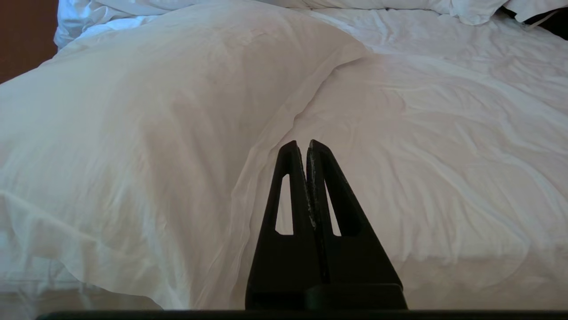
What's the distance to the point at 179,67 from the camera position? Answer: Approx. 37.6cm.
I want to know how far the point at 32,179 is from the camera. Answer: Approx. 28.6cm.
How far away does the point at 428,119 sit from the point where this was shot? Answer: Approx. 59.6cm.
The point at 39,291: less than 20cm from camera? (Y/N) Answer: N.
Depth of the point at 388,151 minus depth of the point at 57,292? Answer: Approx. 13.2cm.
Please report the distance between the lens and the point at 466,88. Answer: Approx. 68.0cm.
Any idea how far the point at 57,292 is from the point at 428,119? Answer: Approx. 70.1cm.
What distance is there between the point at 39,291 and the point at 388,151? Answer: Approx. 57.7cm.
